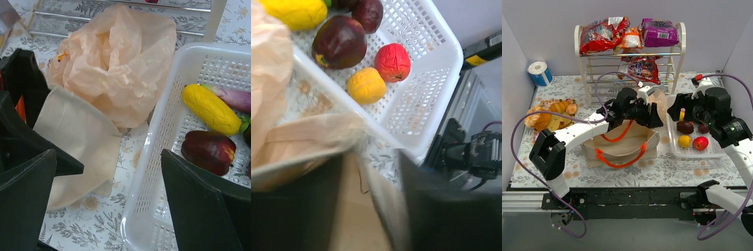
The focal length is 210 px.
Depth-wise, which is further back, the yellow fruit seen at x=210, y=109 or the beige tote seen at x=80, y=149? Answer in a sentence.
The yellow fruit lies farther out.
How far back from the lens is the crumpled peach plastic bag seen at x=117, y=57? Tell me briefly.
Roughly 311mm.
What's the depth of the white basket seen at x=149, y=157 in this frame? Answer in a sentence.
It's about 322mm away.
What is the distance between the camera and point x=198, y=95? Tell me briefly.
375mm from the camera.
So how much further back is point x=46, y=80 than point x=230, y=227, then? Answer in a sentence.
The gap is 163mm.
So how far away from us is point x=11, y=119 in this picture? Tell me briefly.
Roughly 163mm from the viewpoint.
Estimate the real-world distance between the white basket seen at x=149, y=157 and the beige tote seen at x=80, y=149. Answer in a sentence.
They're about 113mm apart.
